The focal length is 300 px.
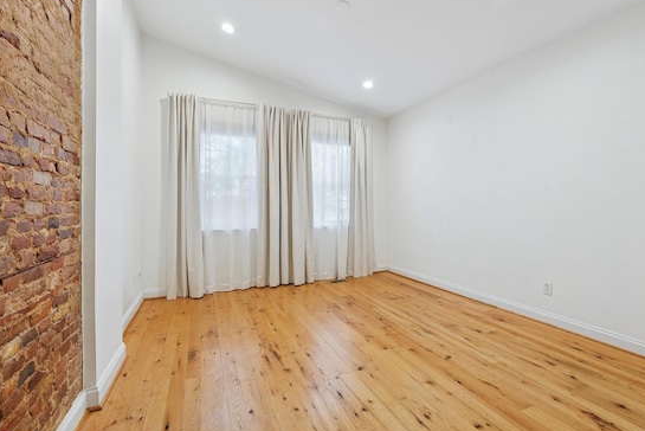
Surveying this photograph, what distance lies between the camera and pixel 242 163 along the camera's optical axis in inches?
150

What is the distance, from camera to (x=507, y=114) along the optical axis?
112 inches

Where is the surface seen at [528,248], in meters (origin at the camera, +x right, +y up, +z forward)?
(1.93, -0.30, 2.68)

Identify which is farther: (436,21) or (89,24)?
(436,21)

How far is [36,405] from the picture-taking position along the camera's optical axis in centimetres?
117

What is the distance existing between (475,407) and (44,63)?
2.46 m

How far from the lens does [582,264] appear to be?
89.9 inches

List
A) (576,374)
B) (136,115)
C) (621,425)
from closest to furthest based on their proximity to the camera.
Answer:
(621,425) < (576,374) < (136,115)

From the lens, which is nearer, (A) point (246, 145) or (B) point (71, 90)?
(B) point (71, 90)

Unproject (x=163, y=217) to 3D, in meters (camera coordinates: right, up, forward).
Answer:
(-1.83, -0.01, 3.53)

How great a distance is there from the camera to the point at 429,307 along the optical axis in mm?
3022

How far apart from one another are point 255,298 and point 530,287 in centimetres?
281

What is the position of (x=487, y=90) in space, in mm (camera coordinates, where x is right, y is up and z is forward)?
(1775, 1346, 3045)

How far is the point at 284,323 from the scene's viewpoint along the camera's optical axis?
2678mm

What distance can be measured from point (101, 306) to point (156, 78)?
9.56 feet

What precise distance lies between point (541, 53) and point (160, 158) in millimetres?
4066

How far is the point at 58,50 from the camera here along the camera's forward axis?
1.29 m

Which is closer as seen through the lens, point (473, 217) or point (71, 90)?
point (71, 90)

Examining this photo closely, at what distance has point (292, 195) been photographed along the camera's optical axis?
395 cm

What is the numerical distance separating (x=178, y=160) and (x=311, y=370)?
278cm

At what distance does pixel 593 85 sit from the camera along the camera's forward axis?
2.18m

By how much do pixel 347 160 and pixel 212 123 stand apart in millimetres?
1893

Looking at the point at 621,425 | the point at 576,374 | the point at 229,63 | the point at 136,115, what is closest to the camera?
the point at 621,425
